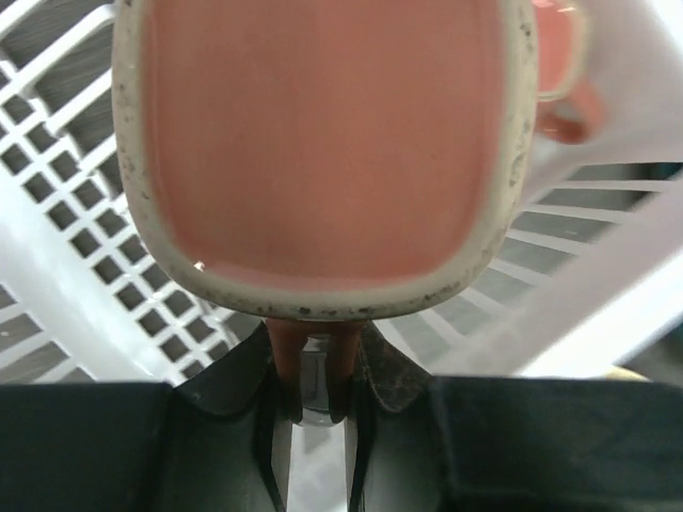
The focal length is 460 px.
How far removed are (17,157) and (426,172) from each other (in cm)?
26.5

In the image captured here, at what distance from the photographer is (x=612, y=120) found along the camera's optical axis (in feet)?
0.736

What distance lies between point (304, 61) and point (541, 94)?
13.6 centimetres

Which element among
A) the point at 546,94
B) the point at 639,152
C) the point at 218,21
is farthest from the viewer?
the point at 639,152

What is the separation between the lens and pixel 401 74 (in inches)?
3.14

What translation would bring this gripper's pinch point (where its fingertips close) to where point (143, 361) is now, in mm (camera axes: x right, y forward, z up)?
(-112, 126, -45)

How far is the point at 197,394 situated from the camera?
0.244ft

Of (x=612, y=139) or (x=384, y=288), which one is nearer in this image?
(x=384, y=288)

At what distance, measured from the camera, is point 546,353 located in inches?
5.73

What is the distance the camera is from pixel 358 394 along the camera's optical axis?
0.316 feet

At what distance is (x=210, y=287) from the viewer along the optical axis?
0.081 meters

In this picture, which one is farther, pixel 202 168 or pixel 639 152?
pixel 639 152

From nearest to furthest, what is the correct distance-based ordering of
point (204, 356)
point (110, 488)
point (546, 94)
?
point (110, 488) < point (546, 94) < point (204, 356)

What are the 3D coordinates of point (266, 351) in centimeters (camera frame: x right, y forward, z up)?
(-1.7, 10.1, -2.1)

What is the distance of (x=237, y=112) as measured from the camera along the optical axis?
77 mm

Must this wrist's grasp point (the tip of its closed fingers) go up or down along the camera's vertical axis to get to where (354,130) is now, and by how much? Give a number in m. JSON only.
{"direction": "up", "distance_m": 0.040}

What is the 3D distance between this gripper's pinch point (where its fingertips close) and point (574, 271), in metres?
0.099

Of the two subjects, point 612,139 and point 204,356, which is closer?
point 612,139

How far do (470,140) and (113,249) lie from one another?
237 millimetres

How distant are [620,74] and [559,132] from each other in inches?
1.81

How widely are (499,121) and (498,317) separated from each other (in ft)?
0.369

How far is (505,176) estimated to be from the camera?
0.085m

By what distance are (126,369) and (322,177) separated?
250mm

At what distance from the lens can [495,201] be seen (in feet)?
0.278

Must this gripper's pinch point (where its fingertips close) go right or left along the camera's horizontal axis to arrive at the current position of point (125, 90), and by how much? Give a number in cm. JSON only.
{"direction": "left", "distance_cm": 2.7}

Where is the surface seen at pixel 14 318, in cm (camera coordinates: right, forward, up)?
(-19.9, 27.1, -3.8)

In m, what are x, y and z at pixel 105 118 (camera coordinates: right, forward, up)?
(-0.134, 0.255, 0.078)
